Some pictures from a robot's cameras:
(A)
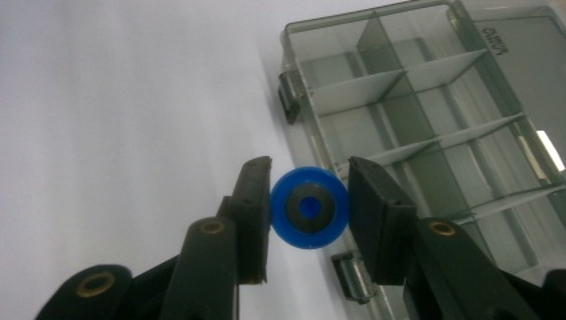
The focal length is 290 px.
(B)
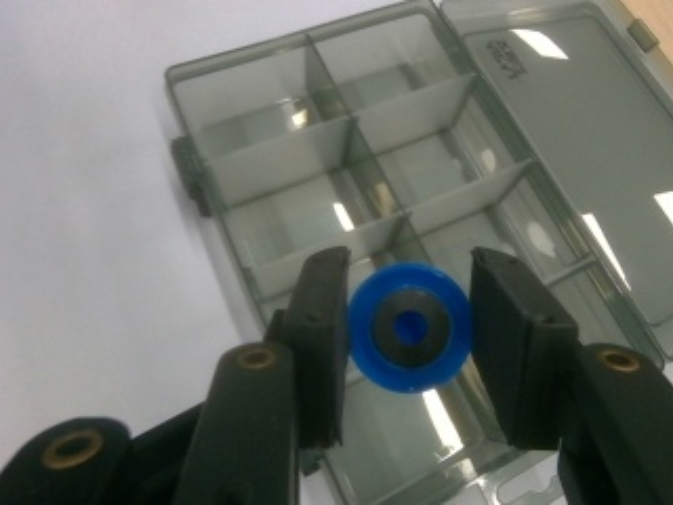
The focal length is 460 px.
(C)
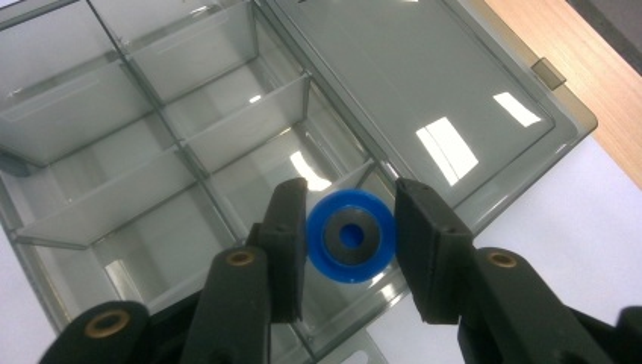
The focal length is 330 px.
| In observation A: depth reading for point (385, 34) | 18.8 cm |
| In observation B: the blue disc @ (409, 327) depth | 8.8 cm |
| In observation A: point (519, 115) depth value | 17.8 cm |
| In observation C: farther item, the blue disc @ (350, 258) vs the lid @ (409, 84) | the lid |
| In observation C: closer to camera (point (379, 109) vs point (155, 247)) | point (155, 247) |
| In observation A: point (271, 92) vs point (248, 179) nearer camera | point (248, 179) |
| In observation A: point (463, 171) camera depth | 20.8 cm |
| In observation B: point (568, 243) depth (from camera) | 19.3 cm |
